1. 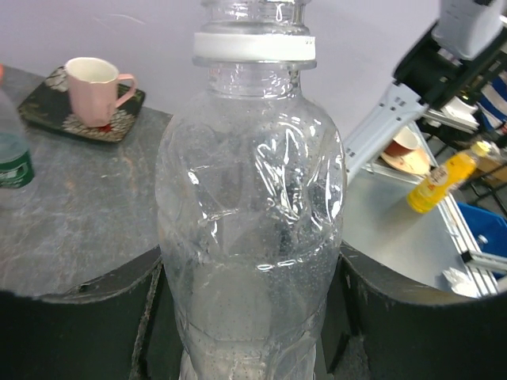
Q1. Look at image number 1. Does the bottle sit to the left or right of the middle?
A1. Right

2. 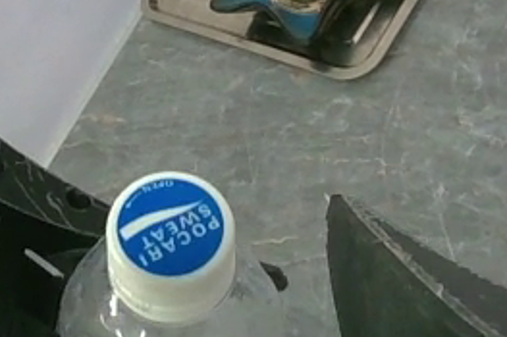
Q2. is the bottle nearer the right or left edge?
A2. Left

